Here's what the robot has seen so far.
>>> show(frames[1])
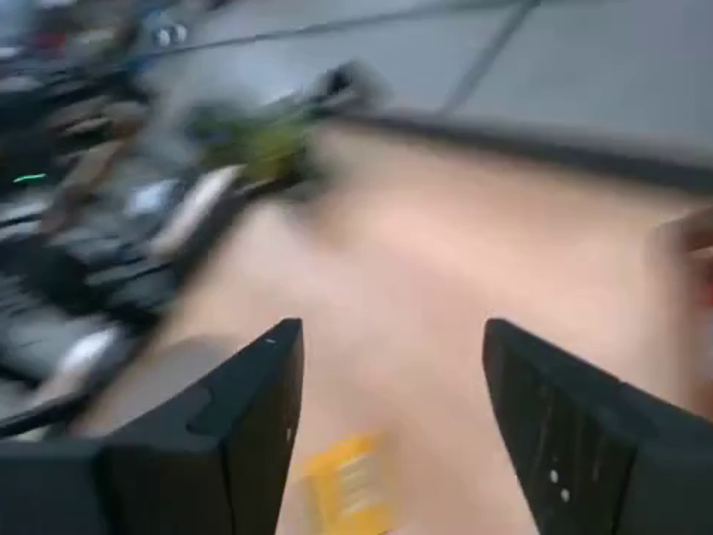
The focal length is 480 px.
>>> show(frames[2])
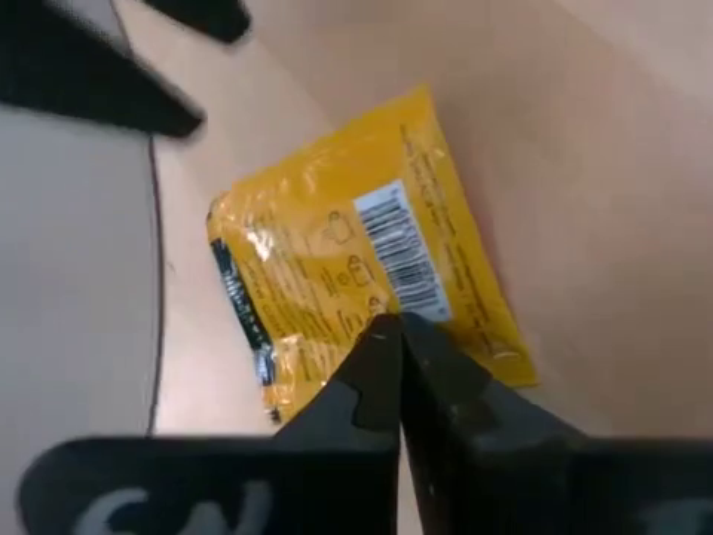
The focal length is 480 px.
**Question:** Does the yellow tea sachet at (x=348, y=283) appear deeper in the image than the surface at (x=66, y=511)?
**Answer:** Yep

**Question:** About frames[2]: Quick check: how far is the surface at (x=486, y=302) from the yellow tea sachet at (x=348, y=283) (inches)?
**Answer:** About 1.3 in

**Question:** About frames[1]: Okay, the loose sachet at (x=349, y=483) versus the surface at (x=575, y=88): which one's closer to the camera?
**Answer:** The loose sachet at (x=349, y=483)

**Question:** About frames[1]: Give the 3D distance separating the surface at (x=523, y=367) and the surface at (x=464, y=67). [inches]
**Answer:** About 85.3 in

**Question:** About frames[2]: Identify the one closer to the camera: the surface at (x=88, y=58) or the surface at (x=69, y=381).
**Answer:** The surface at (x=88, y=58)

